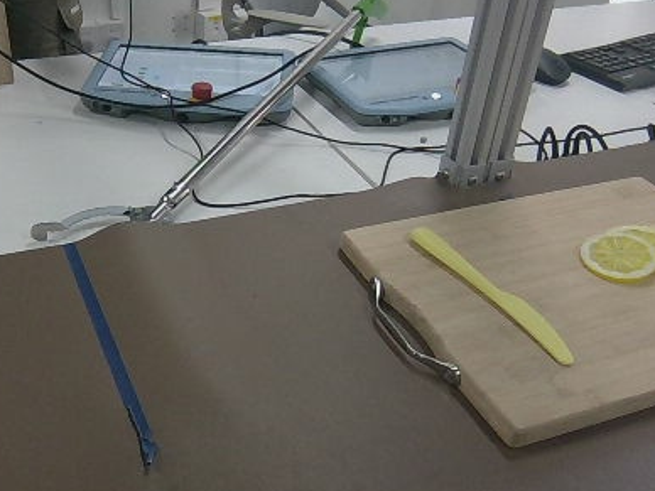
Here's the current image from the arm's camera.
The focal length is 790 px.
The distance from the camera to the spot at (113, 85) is 109.1cm.
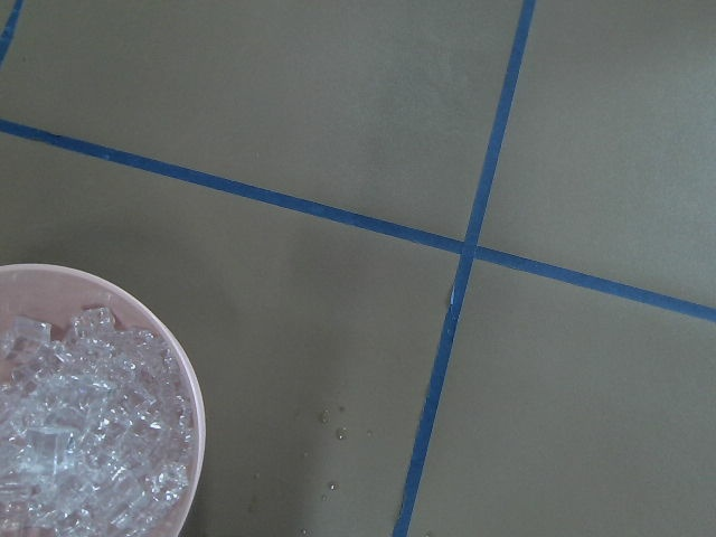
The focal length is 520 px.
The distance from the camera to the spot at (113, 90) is 41.2cm.
